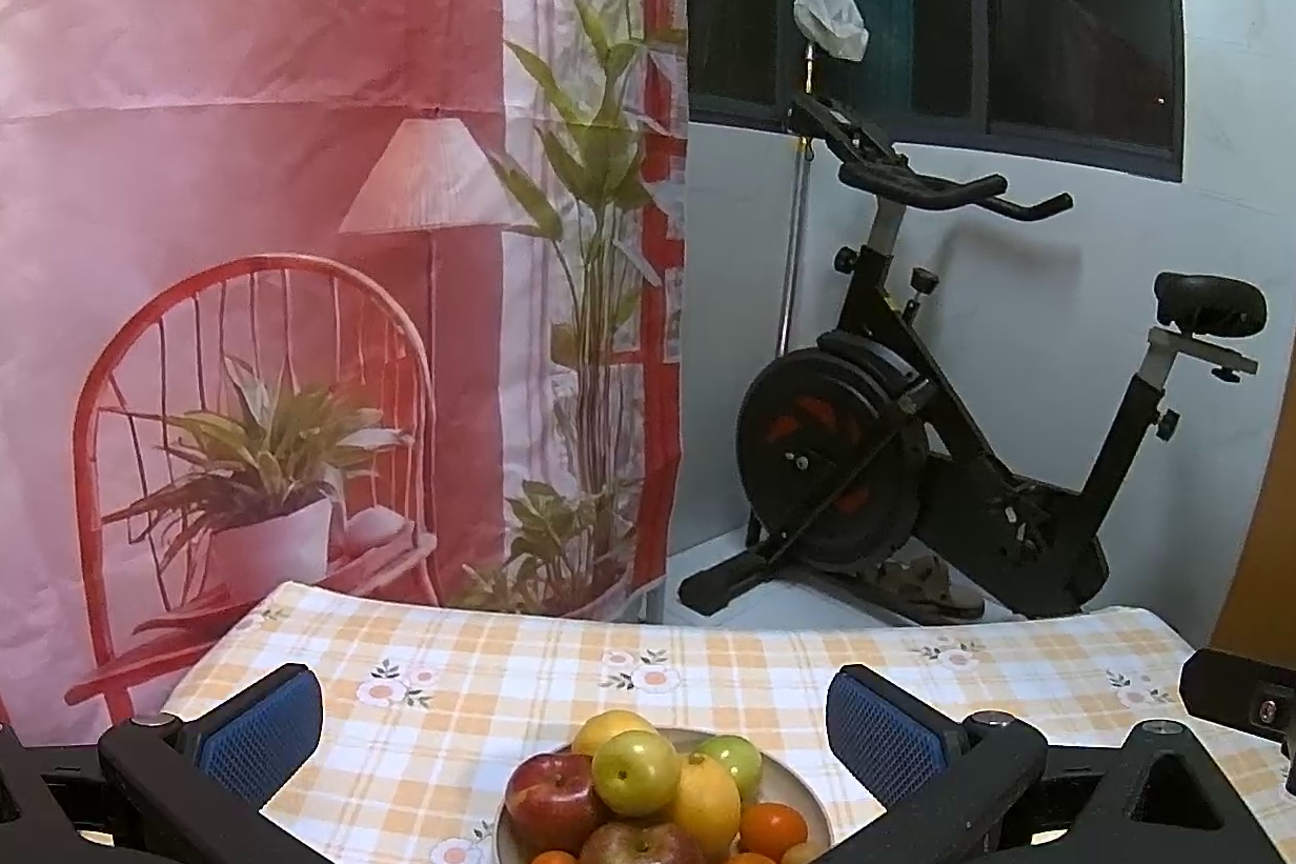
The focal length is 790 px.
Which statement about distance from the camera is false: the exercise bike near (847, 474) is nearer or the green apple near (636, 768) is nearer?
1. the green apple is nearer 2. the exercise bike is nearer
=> 2
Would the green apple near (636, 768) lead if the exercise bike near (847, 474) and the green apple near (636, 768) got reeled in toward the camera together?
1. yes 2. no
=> 1
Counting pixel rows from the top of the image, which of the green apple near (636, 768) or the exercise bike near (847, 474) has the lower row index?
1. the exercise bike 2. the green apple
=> 1
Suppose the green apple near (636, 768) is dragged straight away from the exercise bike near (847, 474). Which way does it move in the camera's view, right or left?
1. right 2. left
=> 2
